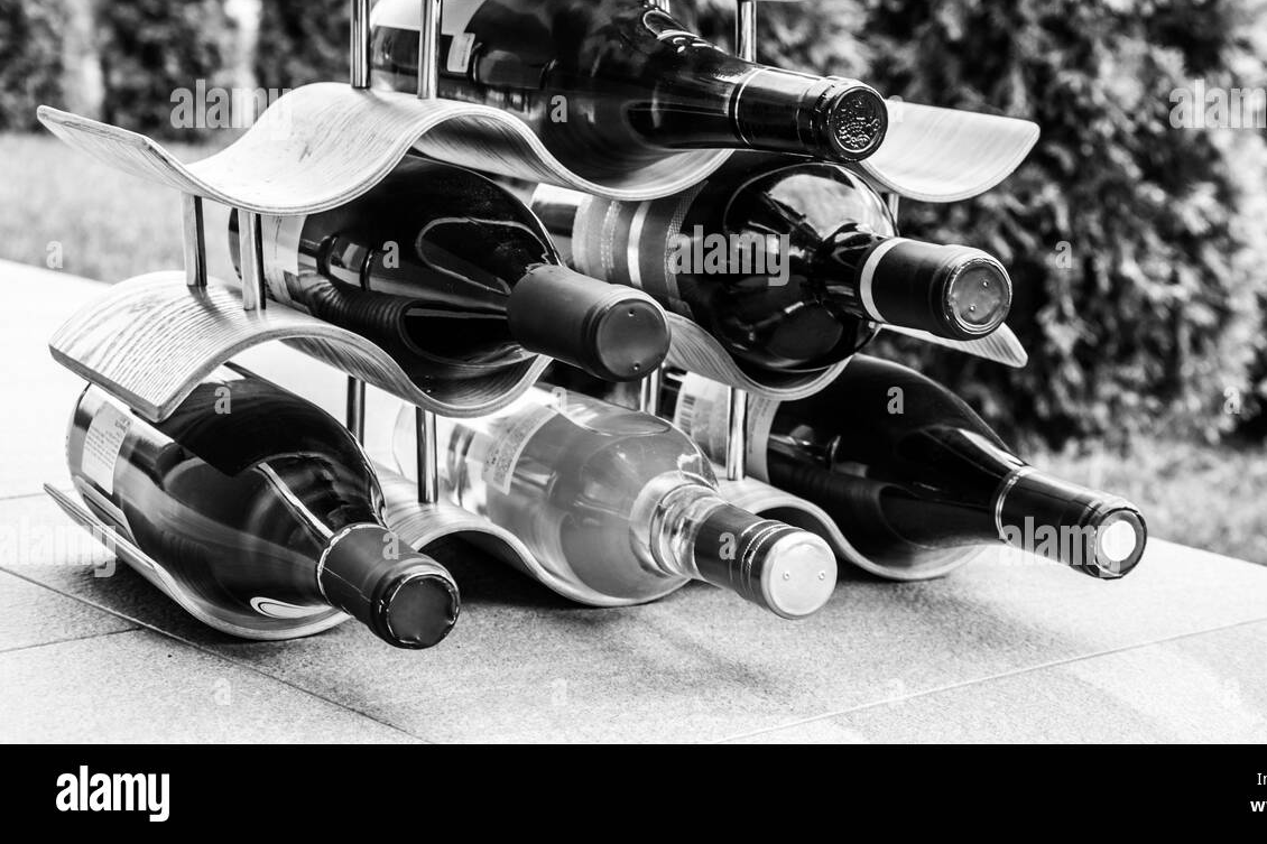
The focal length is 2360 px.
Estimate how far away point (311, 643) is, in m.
0.963
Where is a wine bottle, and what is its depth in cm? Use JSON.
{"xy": [620, 79], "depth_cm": 98.0}
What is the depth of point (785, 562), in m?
0.881
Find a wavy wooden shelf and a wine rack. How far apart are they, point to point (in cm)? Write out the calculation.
Wavy wooden shelf: pixel (496, 140), depth: about 96.7 cm
Wine rack: pixel (490, 141), depth: about 97.3 cm
Difference across the image: about 0.3 cm
Depth difference = 97.3 - 96.7 = 0.6 cm
Straight-line distance = sqrt(difference across the image^2 + depth difference^2) = sqrt(0.3^2 + 0.6^2) = 0.7 cm
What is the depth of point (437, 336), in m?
0.977
